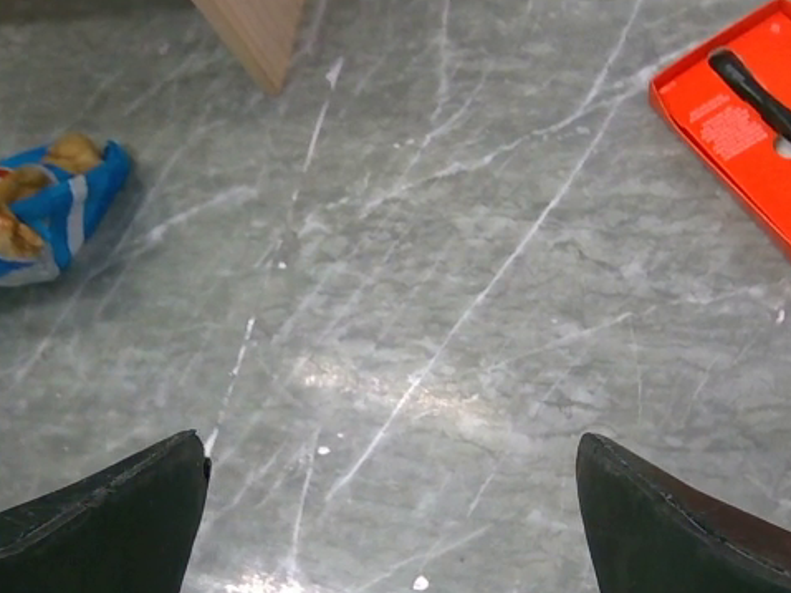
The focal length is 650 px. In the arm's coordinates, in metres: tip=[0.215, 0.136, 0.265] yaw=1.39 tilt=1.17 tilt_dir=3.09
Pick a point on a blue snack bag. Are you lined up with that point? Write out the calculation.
Blue snack bag: at (7, 224)
Spot straight below the gripper: (535, 513)
Error right in the image: about -0.318 m
Error up in the image: about 0.183 m
Image right, in the arm's axes = (cos(yaw), sin(yaw)) = (cos(1.39), sin(1.39)) = (0.180, 0.984)
Image up, in the arm's axes = (-sin(yaw), cos(yaw)) = (-0.984, 0.180)
Move = error right * image right + error up * image up = -0.318 * (0.180, 0.984) + 0.183 * (-0.984, 0.180) = (-0.237, -0.280) m
Goal = tip + move = (0.215, 0.136) + (-0.237, -0.280) = (-0.022, -0.144) m
Distance to move = sqrt((-0.237)^2 + (-0.280)^2) = 0.367 m
Lined up (within 0.02 m)? 0.367 >= 0.02, so no
